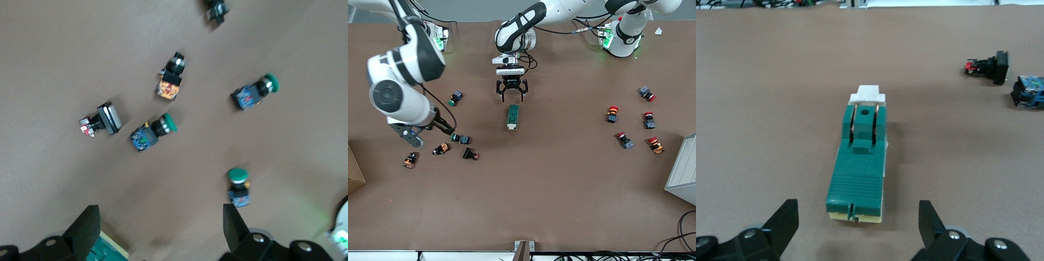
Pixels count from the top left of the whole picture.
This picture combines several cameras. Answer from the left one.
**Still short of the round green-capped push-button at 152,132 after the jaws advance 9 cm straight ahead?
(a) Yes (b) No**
(a) Yes

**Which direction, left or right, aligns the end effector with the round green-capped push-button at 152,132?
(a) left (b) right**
(a) left

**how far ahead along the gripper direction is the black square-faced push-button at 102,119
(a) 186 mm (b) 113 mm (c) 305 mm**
(a) 186 mm

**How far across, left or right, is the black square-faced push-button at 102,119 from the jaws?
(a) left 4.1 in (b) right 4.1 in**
(a) left 4.1 in

